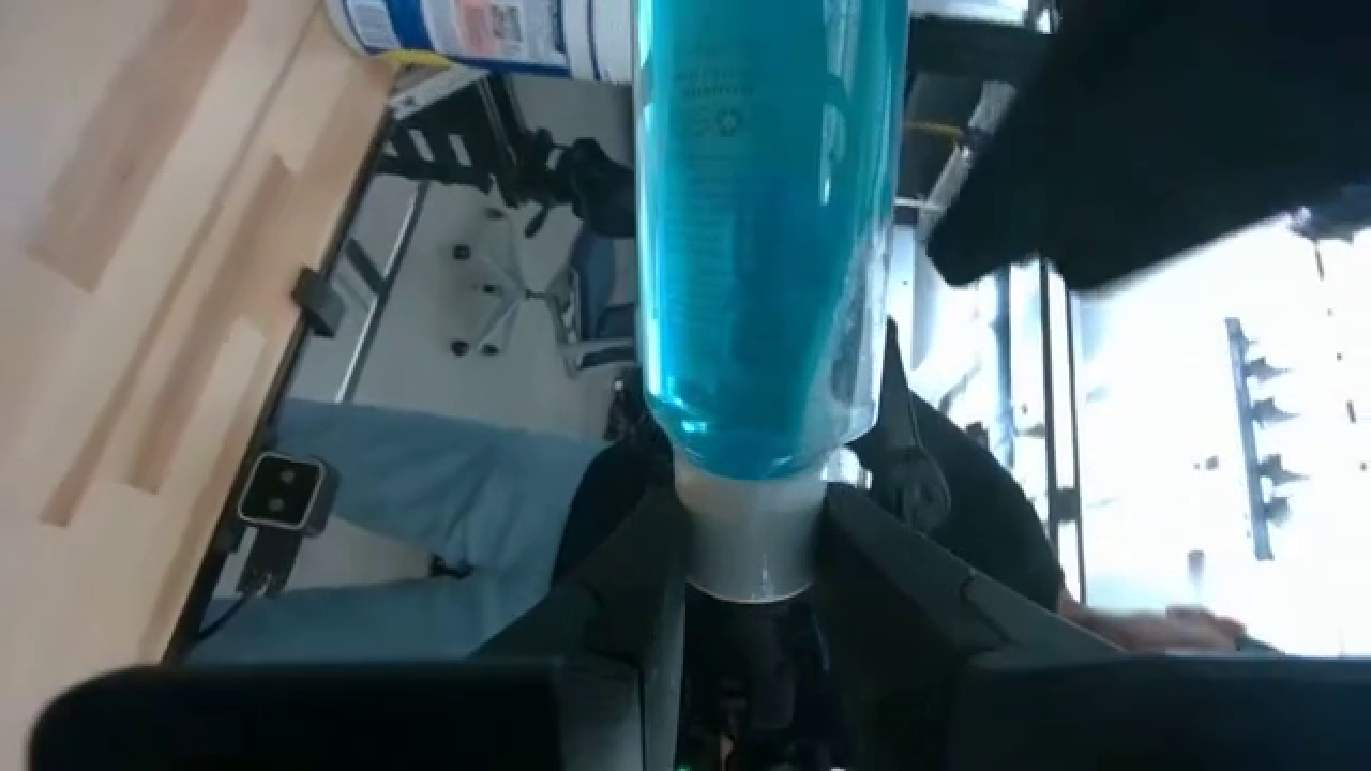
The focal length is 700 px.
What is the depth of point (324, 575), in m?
2.04
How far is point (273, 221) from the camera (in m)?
0.43
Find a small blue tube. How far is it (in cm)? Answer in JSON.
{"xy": [767, 73], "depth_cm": 7.6}
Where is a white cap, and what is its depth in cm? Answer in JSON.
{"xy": [755, 517], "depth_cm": 9.4}
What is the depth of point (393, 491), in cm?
85.8
